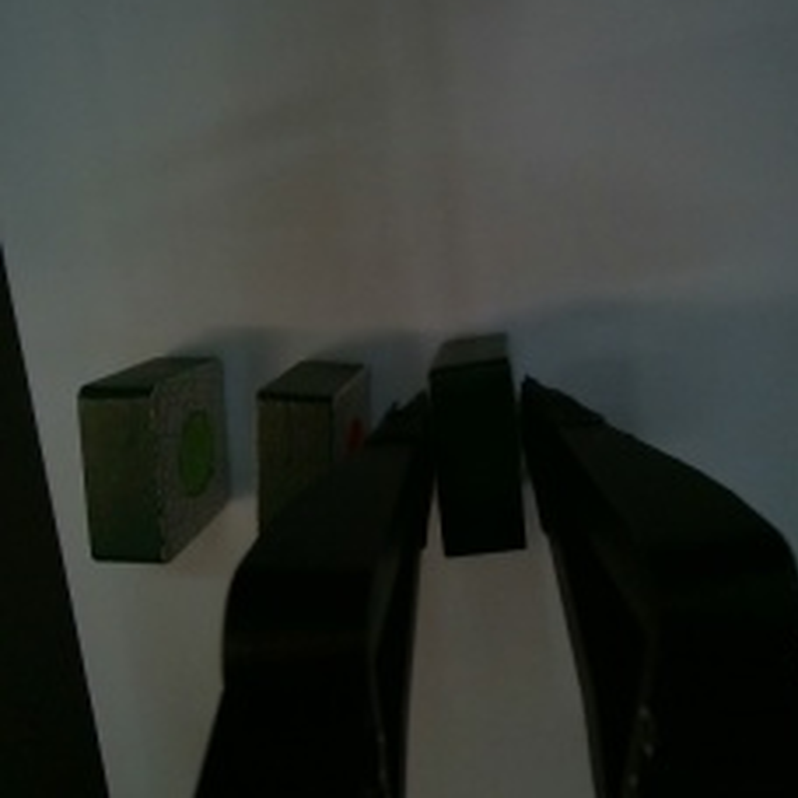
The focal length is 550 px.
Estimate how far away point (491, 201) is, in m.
0.16
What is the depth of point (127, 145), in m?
0.17
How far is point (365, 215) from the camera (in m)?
0.17
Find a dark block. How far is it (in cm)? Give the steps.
Position in the image: (470, 379)
Endpoints: (435, 448), (515, 442)
Size in pixels = sqrt((515 - 435)^2 + (448 - 442)^2) = 80 px
True size ≈ 1.9 cm
Depth = focal length * true size / size in pixels = 550 * 1.9 / 80 = 13.1 cm
